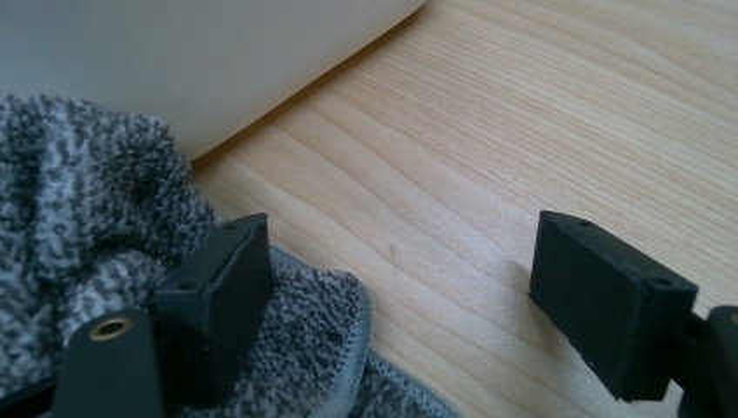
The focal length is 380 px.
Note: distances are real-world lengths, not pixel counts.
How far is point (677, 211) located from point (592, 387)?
0.202 ft

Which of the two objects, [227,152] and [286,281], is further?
[227,152]

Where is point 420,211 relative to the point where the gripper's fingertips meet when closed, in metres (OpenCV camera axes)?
(0.008, -0.008, 0.008)

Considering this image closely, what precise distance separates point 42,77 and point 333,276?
0.077 meters

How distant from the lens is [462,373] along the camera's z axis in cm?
9.6

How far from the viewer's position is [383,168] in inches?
5.14

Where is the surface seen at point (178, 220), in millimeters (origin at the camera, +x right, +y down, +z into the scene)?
(-48, 3, 95)

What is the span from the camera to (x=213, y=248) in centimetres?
7.6

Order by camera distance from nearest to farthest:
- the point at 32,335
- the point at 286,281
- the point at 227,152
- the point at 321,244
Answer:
the point at 32,335 → the point at 286,281 → the point at 321,244 → the point at 227,152

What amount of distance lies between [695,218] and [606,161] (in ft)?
0.096

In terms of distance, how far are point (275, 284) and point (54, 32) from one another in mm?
73

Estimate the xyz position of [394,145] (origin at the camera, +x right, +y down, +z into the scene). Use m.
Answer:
(0.010, -0.023, 0.135)

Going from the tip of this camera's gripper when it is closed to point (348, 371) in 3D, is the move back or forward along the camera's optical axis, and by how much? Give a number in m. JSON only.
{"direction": "back", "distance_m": 0.033}

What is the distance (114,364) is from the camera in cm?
5.1

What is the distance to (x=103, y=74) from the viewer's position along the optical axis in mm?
96

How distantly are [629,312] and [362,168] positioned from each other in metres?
0.088

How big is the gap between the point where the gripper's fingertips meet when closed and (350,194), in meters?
0.024

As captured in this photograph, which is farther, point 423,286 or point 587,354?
point 423,286

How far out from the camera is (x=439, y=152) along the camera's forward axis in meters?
0.132

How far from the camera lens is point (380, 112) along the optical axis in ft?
0.471

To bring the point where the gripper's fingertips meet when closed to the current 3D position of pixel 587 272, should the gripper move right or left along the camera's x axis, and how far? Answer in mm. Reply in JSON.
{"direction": "right", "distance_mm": 33}

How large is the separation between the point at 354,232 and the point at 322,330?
3.9 centimetres

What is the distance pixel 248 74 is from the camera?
0.418ft

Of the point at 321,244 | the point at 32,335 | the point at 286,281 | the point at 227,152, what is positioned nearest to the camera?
the point at 32,335

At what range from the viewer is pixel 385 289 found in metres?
0.109

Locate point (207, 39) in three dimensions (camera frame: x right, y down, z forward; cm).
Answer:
(-4.8, -5.2, 11.4)
